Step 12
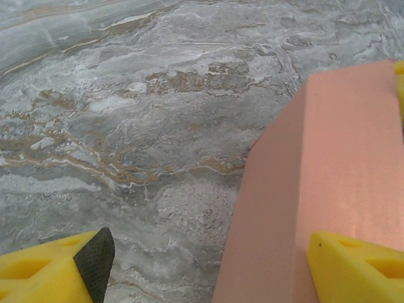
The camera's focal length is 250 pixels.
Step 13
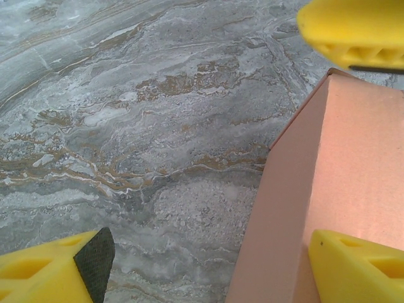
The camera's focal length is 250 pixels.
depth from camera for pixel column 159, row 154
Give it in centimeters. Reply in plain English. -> Close to 21.9 cm.
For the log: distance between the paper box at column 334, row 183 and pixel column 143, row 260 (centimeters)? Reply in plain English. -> It's about 14.0 cm.
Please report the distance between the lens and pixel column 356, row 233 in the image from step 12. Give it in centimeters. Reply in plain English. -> Depth: 9.6 cm.
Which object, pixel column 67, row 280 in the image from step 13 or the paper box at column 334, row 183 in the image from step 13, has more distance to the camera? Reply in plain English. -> The paper box at column 334, row 183 in the image from step 13.
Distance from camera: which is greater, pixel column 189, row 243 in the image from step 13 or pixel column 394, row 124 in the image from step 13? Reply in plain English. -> I think pixel column 189, row 243 in the image from step 13.
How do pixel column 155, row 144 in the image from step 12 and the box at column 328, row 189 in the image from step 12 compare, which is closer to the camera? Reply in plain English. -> The box at column 328, row 189 in the image from step 12 is in front.
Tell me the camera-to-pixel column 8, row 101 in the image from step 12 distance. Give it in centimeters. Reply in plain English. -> Pixel column 8, row 101 in the image from step 12 sits about 19.9 cm away.
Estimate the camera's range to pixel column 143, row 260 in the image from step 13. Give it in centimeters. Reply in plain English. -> 17.9 cm or so.
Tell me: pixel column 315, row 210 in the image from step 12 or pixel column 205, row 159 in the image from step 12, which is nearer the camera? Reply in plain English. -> Pretty sure it's pixel column 315, row 210 in the image from step 12.
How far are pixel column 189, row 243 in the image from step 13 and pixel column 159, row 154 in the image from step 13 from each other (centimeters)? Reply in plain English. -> Approximately 7.9 cm.
